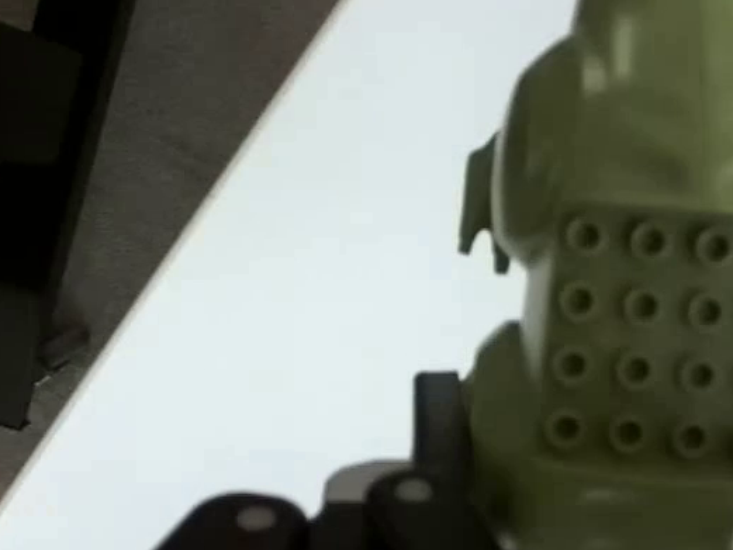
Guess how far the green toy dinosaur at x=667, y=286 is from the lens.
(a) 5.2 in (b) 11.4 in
(a) 5.2 in
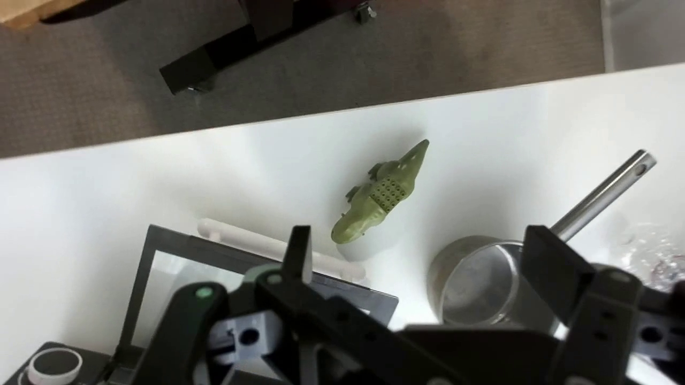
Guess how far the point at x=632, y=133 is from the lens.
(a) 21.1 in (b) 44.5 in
(a) 21.1 in
